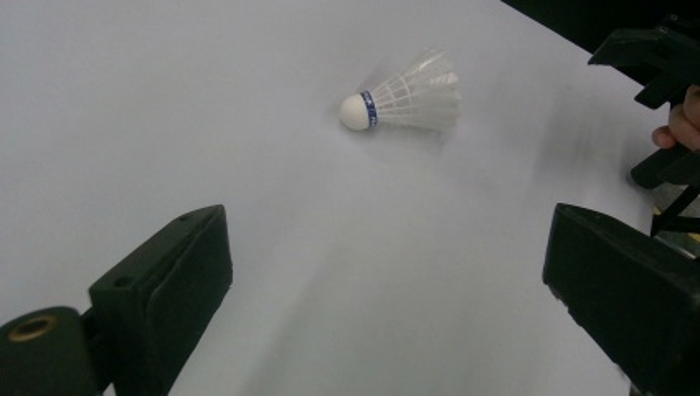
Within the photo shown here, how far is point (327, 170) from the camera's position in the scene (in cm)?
24.6

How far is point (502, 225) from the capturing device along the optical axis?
26.2cm

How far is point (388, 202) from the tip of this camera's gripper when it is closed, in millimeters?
134

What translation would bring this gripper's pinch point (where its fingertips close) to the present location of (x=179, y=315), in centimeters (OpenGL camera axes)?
(-4.2, -1.5, 4.7)

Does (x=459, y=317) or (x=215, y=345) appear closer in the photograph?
(x=215, y=345)

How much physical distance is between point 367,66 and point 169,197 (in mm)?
190

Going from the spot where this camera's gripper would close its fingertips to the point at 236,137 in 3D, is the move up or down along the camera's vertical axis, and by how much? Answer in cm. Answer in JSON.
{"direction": "up", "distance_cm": 4.8}

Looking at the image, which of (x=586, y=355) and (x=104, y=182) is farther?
(x=586, y=355)

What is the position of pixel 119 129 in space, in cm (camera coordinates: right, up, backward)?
(-14.4, 4.3, -22.2)

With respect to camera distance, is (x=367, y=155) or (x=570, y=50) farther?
(x=570, y=50)

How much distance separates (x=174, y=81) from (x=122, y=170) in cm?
7.6

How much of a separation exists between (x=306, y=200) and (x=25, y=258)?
147 mm

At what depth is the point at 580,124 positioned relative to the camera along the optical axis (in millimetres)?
339

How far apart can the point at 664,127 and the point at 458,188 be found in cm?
16.7

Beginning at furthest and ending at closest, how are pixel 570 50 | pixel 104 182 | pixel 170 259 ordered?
pixel 570 50, pixel 104 182, pixel 170 259

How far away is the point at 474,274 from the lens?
0.777ft

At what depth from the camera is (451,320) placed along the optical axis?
0.715 ft

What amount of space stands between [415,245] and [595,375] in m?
0.139

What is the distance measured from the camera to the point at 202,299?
2.94 inches

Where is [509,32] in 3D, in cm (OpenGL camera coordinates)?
(17.2, 18.0, -38.5)

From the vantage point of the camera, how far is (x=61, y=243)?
18.4 centimetres

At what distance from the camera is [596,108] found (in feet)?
1.171

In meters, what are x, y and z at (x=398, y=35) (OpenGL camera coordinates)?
(0.045, 0.154, -0.337)

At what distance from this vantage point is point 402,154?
0.270 meters

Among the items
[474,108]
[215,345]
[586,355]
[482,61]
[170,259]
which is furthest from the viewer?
[482,61]

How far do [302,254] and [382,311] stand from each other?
5.7 centimetres

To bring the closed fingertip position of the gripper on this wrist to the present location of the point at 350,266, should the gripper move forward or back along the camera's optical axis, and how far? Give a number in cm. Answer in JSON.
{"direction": "forward", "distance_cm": 10.5}
